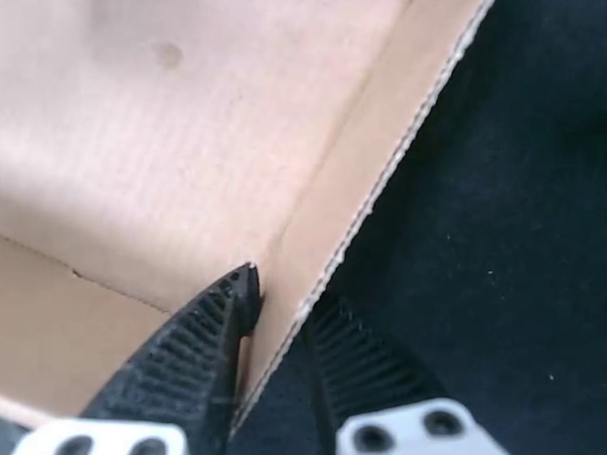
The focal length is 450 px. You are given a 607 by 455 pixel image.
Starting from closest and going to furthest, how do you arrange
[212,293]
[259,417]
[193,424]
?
[193,424] < [212,293] < [259,417]

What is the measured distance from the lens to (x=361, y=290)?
144 millimetres

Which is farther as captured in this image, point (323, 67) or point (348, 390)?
point (323, 67)

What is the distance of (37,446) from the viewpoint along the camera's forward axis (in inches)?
2.89

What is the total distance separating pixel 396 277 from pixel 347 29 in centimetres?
7.6

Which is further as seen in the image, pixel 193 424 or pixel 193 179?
pixel 193 179

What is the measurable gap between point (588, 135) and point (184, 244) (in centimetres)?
12.7

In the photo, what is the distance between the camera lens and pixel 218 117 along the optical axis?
0.451 ft

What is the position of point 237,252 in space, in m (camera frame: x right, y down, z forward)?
(-0.021, 0.008, 0.146)

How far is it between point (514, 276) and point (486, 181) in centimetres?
3.2

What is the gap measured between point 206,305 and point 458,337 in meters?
0.084

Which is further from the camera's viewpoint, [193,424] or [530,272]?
[530,272]

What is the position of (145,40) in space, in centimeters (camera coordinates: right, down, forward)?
(-4.6, -5.5, 13.3)

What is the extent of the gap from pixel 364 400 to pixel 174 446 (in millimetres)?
35

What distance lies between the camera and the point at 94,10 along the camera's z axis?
0.428ft

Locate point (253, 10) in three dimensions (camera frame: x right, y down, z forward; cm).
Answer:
(-1.4, -6.2, 13.0)

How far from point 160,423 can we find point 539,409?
0.440ft

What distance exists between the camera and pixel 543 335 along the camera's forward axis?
149 millimetres

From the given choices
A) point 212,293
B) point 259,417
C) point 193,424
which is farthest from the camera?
point 259,417

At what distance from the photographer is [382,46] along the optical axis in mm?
130

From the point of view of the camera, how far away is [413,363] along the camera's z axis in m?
0.095

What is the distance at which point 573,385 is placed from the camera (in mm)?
154

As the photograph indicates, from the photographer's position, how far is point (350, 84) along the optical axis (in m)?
0.133
